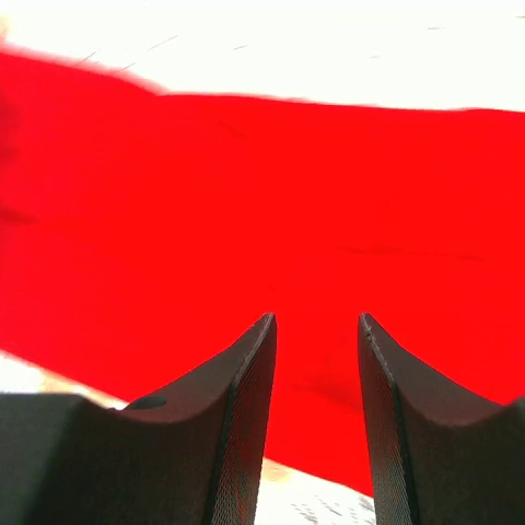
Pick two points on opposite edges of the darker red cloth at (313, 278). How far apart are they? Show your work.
Actual size ≈ 23.1 cm
Opposite edges: (294, 466), (331, 105)
Apparent size = √((331 − 294)² + (466 − 105)²) = 363 px
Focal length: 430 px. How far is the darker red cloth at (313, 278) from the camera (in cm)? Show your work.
Depth = focal length × actual size / apparent size = 430 × 23.1 / 363 = 27.4 cm
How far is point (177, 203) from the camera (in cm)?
27.3
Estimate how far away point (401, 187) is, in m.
0.235
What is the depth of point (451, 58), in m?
0.229
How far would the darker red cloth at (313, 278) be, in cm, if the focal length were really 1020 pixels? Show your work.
Depth = focal length × actual size / apparent size = 1020 × 23.1 / 363 = 64.9 cm
